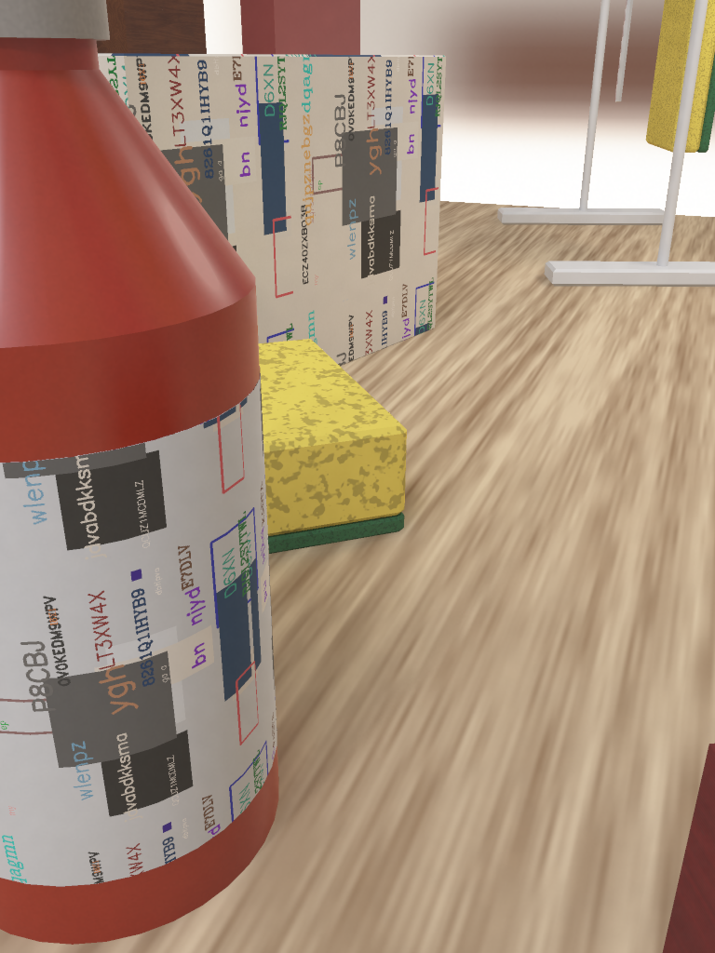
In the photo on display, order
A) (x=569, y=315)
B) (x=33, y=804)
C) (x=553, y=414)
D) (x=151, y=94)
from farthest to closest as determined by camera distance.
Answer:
(x=569, y=315), (x=553, y=414), (x=151, y=94), (x=33, y=804)

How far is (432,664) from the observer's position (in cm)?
23.5

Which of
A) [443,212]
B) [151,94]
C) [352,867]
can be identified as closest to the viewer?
[352,867]

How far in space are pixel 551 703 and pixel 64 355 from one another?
0.154 meters

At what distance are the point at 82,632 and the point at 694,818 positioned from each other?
92 millimetres

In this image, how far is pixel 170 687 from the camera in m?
0.145

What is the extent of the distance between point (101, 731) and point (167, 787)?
1.8 centimetres

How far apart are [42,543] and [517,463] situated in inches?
9.84

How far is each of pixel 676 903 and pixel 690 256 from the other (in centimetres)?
67.2

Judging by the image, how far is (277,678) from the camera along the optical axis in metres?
0.229

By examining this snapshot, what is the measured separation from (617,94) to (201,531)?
731 mm

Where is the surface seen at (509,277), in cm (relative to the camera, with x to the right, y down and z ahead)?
(11.1, -14.5, 64.6)

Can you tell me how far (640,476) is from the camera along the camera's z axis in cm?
34.0

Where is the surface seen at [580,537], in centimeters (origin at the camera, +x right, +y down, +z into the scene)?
(7.5, 2.0, 29.7)

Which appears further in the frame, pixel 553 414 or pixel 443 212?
pixel 443 212

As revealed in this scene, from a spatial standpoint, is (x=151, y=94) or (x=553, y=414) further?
(x=553, y=414)

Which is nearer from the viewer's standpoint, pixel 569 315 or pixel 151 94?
pixel 151 94

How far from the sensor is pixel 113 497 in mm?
126

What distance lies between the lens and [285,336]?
1.372 feet

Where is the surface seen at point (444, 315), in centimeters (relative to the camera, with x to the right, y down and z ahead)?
(5.4, -10.0, 55.0)

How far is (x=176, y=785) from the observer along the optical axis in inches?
6.02

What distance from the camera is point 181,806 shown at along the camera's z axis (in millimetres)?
155

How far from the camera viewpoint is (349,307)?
452 millimetres
